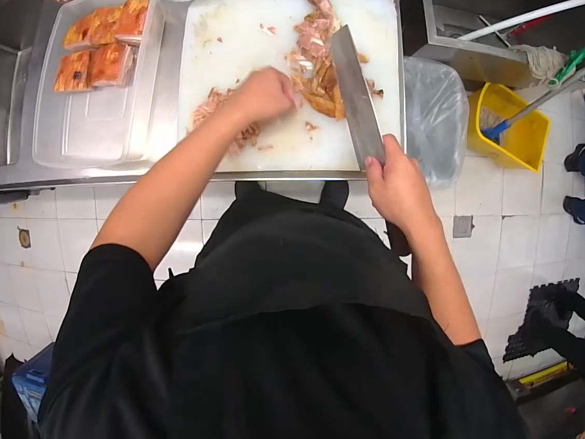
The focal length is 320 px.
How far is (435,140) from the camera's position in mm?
968

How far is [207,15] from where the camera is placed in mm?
491

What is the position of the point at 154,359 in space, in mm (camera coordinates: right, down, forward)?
(-90, 90, 178)

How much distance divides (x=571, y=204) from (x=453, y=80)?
4.577 ft

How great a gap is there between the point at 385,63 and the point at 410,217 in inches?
11.95

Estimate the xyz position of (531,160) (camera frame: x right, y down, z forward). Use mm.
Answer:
(1046, -253, 1099)

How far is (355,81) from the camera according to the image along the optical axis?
391 mm

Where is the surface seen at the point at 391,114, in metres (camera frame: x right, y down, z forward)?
(0.170, -0.181, 0.513)

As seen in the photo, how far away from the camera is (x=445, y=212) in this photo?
1440 mm

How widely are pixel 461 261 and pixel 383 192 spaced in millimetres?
1392

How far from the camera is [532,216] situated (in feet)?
4.75

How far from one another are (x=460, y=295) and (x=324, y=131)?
33.5 cm

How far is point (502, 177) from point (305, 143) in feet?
4.56

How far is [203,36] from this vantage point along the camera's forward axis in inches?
19.49

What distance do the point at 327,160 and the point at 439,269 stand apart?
0.26 m

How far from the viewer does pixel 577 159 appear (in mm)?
1316

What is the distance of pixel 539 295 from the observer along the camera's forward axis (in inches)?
60.96

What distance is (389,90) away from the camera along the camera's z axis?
506 millimetres
